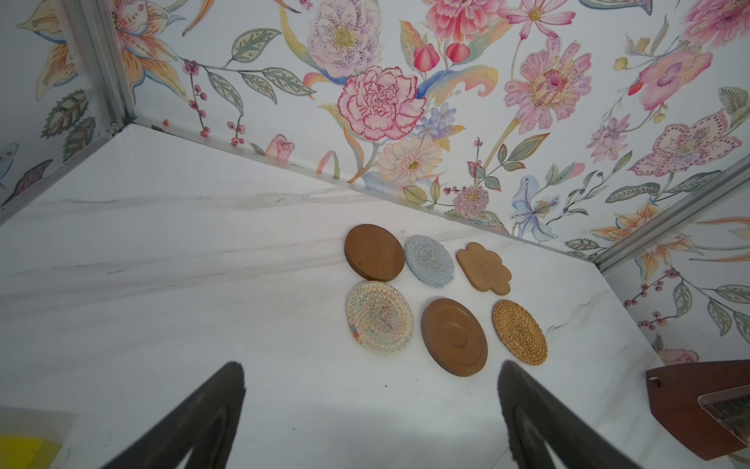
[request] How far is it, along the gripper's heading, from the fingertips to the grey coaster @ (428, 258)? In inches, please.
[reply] ~13.8 in
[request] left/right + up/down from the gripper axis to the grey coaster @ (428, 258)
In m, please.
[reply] right 0.106 m, down 0.179 m
